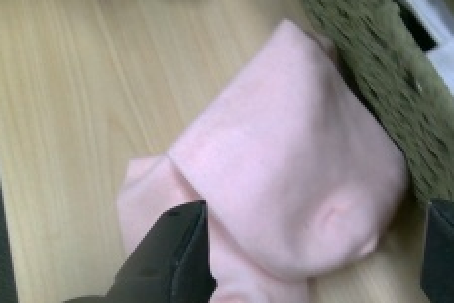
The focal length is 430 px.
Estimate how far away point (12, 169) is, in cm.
23.9
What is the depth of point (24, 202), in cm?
22.9
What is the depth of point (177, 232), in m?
0.088
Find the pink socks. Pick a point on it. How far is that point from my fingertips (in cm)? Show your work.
Where the fingertips would meet: at (313, 230), depth ≈ 11.2 cm
Pink socks: at (286, 185), depth ≈ 17.1 cm
Ahead = object depth - fingertip depth = 17.1 - 11.2 = 5.9 cm
Right of the fingertips ≈ -0.6 cm
Down from the fingertips ≈ -1.5 cm
Distance = √(ahead² + right² + down²) = √(5.9² + (-0.6)² + (-1.5)²) = 6.1 cm
